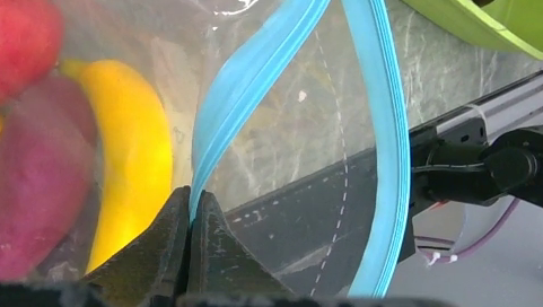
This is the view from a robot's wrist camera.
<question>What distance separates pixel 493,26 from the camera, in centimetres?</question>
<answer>The depth of pixel 493,26 is 48.3 centimetres.</answer>
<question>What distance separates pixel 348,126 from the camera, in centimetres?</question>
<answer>The depth of pixel 348,126 is 48.7 centimetres.</answer>
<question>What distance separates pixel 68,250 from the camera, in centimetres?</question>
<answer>The depth of pixel 68,250 is 24.6 centimetres.</answer>
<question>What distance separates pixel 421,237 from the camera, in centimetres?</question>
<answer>The depth of pixel 421,237 is 56.4 centimetres.</answer>
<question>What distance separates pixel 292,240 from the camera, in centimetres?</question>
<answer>The depth of pixel 292,240 is 45.0 centimetres.</answer>
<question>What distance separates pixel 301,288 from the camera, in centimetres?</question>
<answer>The depth of pixel 301,288 is 45.8 centimetres.</answer>
